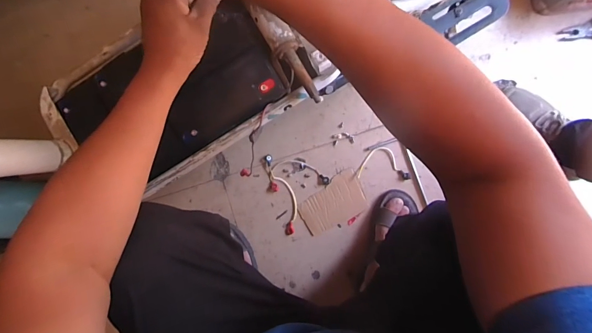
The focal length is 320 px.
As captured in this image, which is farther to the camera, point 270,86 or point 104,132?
point 270,86

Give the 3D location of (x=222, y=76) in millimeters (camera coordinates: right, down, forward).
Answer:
(-112, -138, 487)

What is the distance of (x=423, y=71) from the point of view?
23.6cm

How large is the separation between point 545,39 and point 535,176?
81.1 centimetres

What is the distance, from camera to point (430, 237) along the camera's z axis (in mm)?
373

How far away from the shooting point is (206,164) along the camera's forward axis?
812mm

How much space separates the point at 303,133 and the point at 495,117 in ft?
1.947

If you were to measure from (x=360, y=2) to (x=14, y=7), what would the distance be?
1.058 m

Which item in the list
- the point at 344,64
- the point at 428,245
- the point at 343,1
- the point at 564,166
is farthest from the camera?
the point at 564,166

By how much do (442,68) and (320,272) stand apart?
662 millimetres

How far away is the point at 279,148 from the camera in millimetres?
814

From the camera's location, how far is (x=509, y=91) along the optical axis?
77.3 cm

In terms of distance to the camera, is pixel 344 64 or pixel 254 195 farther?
pixel 254 195

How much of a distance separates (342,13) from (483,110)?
12.7 cm

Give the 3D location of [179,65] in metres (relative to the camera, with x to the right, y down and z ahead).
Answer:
(-0.140, -0.121, 0.383)

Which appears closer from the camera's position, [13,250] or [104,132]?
[13,250]

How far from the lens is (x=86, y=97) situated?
507mm

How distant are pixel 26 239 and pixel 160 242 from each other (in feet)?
0.378

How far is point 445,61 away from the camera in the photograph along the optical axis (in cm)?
23.6

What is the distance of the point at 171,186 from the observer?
2.645ft

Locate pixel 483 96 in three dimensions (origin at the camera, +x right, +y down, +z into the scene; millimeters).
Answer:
(139, -52, 237)

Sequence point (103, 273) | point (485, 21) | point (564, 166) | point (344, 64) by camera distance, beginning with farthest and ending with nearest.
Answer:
1. point (564, 166)
2. point (485, 21)
3. point (103, 273)
4. point (344, 64)

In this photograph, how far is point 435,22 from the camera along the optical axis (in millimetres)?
551
